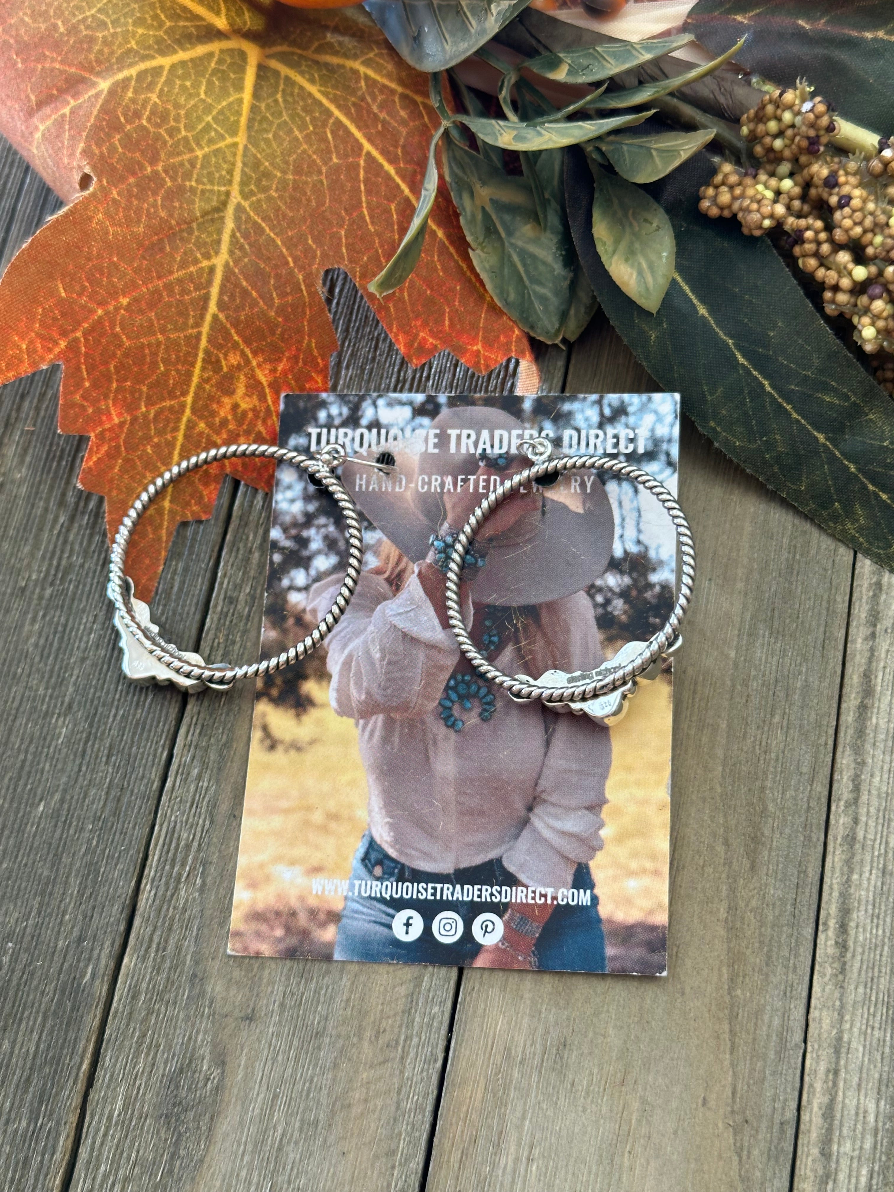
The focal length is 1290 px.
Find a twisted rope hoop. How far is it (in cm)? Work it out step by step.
Pixel: (202, 460)
Opposite edges: (139, 641), (342, 458)
Size in the image = √((342 - 139)² + (641 - 458)²) = 273 px
Real size ≈ 6.0 cm
Distance = focal length · real size / size in the image = 1290 · 6.0 / 273 = 28.4 cm
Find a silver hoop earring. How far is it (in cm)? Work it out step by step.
Pixel: (632, 657)
Opposite edges: (548, 440), (596, 721)
Size in the image = √((596 - 548)² + (721 - 440)²) = 285 px
Real size ≈ 5.9 cm
Distance = focal length · real size / size in the image = 1290 · 5.9 / 285 = 26.7 cm
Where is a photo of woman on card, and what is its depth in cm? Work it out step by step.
Pixel: (439, 737)
Opposite edges: (434, 961), (491, 398)
Size in the image = √((491 - 434)² + (961 - 398)²) = 566 px
Real size ≈ 11.9 cm
Distance = focal length · real size / size in the image = 1290 · 11.9 / 566 = 27.1 cm
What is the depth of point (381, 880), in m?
0.261
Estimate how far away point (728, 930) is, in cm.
25.7
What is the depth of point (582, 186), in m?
0.278
